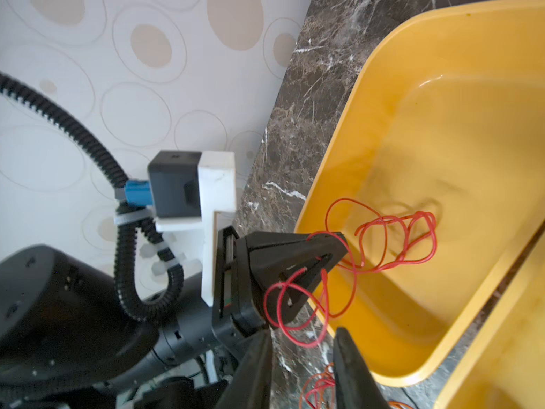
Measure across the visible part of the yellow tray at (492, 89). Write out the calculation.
Real size ~ 16.6 cm
Opposite edges: (352, 91), (539, 224)
Size in the image = sqrt((539 - 352)**2 + (224 - 91)**2) = 229 px
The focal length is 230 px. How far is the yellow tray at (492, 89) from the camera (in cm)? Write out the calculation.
Depth = focal length * real size / size in the image = 230 * 16.6 / 229 = 16.7 cm
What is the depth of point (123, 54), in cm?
37.4
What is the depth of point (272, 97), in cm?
52.7
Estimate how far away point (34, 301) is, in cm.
11.2
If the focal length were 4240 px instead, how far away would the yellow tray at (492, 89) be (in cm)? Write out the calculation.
Depth = focal length * real size / size in the image = 4240 * 16.6 / 229 = 307.4 cm
